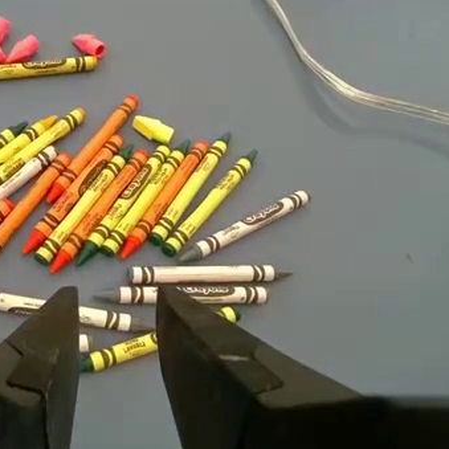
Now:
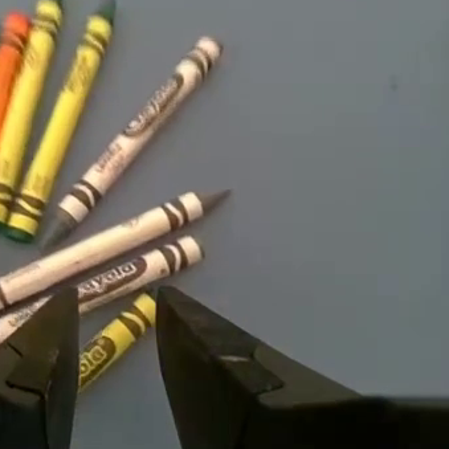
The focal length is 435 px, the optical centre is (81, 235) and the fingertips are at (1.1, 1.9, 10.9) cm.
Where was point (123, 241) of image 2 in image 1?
[225, 275]
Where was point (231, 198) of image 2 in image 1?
[292, 276]
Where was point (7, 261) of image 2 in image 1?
[157, 261]
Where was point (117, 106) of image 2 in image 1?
[242, 206]
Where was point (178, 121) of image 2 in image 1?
[274, 226]
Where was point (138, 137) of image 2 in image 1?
[249, 225]
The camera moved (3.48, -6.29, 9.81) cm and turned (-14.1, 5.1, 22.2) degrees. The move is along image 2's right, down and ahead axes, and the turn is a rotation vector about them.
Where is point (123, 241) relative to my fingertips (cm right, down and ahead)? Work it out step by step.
Same point in image 1: (225, 275)
Lens distortion: small
Corrected for the turn = (225, 275) rotated by (14.1, -5.1, -22.2) degrees = (170, 120)
Shift in y = 120 - 241 = -121 px
Pixels from centre = 120 - 235 = -115 px
Depth = (focal length * move down - pixels from centre * move ahead) / shift = (435 * (-6.29) - (-115) * 9.81) / (-121) = (-2736.15 - (-1128.15)) / (-121) = -1608 / (-121) = 13.3 cm
Right of the camera = (x - centre x) * depth / focal length = (123 - 81) * 13.3 / 435 = 1.3 cm
Down from the camera = (y - centre y) * depth / focal length = (241 - 235) * 13.3 / 435 = 0.2 cm
Offset = (right, down, depth) - fingertips = (1.3, 0.2, 13.3) - (1.1, 1.9, 10.9) = (0.2, -1.7, 2.4) cm
Between the fingers? no
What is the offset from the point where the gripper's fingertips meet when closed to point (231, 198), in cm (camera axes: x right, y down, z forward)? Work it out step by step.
Same point in image 1: (292, 276)
Lens distortion: small
Corrected for the turn = (292, 276) rotated by (14.1, -5.1, -22.2) degrees = (231, 96)
Shift in y = 96 - 198 = -102 px
Pixels from centre = 96 - 235 = -139 px
Depth = (focal length * move down - pixels from centre * move ahead) / shift = (435 * (-6.29) - (-139) * 9.81) / (-102) = (-2736.15 - (-1363.59)) / (-102) = -1372.56 / (-102) = 13.5 cm
Right of the camera = (x - centre x) * depth / focal length = (231 - 81) * 13.5 / 435 = 4.7 cm
Down from the camera = (y - centre y) * depth / focal length = (198 - 235) * 13.5 / 435 = -1.1 cm
Offset = (right, down, depth) - fingertips = (4.7, -1.1, 13.5) - (1.1, 1.9, 10.9) = (3.6, -3.0, 2.6) cm
Between the fingers? no
